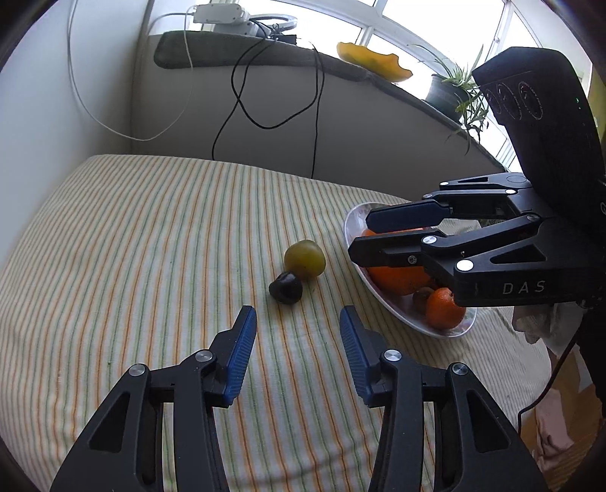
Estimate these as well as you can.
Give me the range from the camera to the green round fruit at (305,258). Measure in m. 0.18 meters
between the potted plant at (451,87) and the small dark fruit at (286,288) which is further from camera The potted plant
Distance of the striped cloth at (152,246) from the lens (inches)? 7 inches
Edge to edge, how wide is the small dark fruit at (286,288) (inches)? 1 inch
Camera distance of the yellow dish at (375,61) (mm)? 340 millimeters
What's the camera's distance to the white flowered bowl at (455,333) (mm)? 159 millimeters
